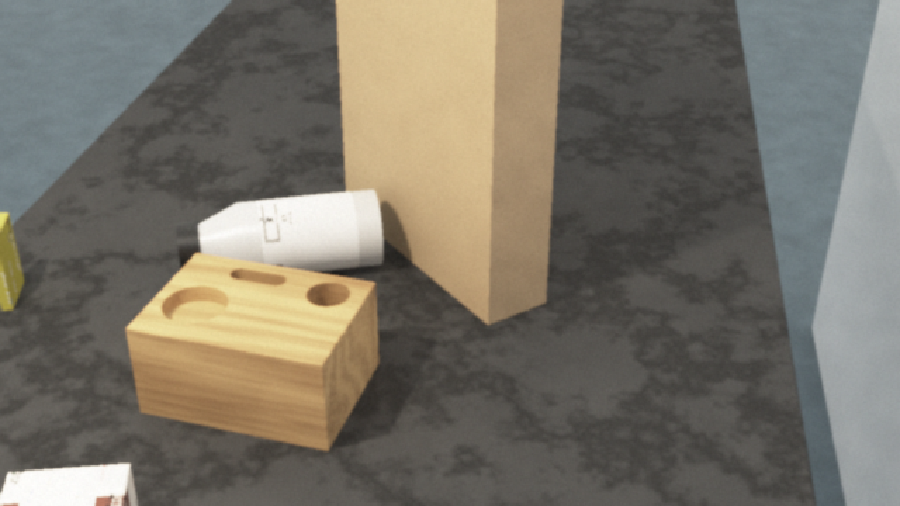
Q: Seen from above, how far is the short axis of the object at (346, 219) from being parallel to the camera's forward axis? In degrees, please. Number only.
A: 12
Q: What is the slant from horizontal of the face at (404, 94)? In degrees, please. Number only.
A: 90
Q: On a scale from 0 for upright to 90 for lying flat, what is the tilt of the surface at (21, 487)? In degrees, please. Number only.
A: 90
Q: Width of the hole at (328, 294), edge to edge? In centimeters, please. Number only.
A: 2.4
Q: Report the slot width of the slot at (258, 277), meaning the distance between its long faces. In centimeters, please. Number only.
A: 1.1
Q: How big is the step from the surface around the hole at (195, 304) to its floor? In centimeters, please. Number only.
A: 0.9
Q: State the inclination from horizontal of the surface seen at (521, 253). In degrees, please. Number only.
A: 90
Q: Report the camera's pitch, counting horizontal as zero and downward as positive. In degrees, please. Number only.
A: 32
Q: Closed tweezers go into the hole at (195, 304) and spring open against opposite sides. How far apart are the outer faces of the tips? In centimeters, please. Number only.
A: 3.4
